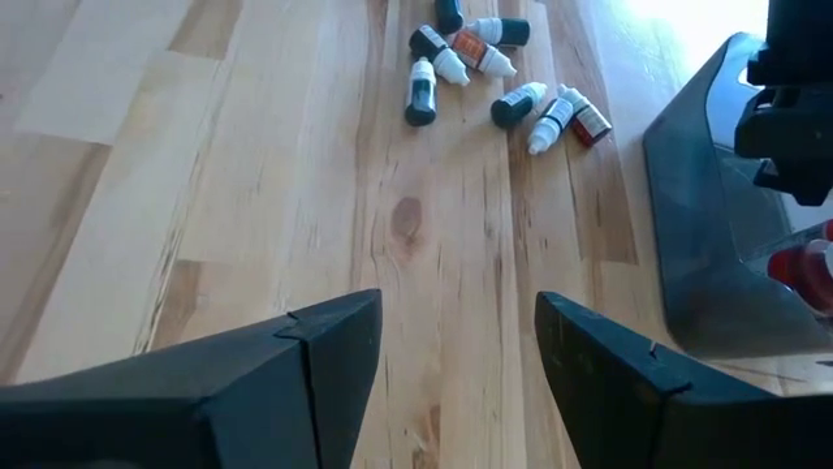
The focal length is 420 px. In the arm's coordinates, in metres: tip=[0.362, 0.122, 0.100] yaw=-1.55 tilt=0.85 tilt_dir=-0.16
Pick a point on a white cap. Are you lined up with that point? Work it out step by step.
White cap: pixel (449, 67)
Going straight down, the gripper lands at: (401, 372)
Error right in the image ≈ 0.024 m
Error up in the image ≈ 0.191 m
Image right, in the arm's axes = (cos(yaw), sin(yaw)) = (cos(-1.55), sin(-1.55)) = (0.021, -1.000)
Image up, in the arm's axes = (-sin(yaw), cos(yaw)) = (1.000, 0.021)
Move = error right × image right + error up × image up = 0.024 × (0.021, -1.000) + 0.191 × (1.000, 0.021) = (0.192, -0.020) m
Goal = tip + move = (0.362, 0.122) + (0.192, -0.020) = (0.554, 0.102) m
Length of the move = √(0.192² + (-0.020)²) = 0.193 m
Lined up (within 0.02 m)? 0.193 ≥ 0.02, so no
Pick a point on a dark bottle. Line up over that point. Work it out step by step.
Dark bottle: pixel (421, 110)
Going straight down, the gripper lands at: (401, 372)
Error right in the image ≈ 0.005 m
Error up in the image ≈ 0.148 m
Image right, in the arm's axes = (cos(yaw), sin(yaw)) = (cos(-1.55), sin(-1.55)) = (0.021, -1.000)
Image up, in the arm's axes = (-sin(yaw), cos(yaw)) = (1.000, 0.021)
Move = error right × image right + error up × image up = 0.005 × (0.021, -1.000) + 0.148 × (1.000, 0.021) = (0.148, -0.002) m
Goal = tip + move = (0.362, 0.122) + (0.148, -0.002) = (0.510, 0.120) m
Length of the move = √(0.148² + (-0.002)²) = 0.148 m
Lined up to begin with (within 0.02 m)? 0.148 ≥ 0.02, so no
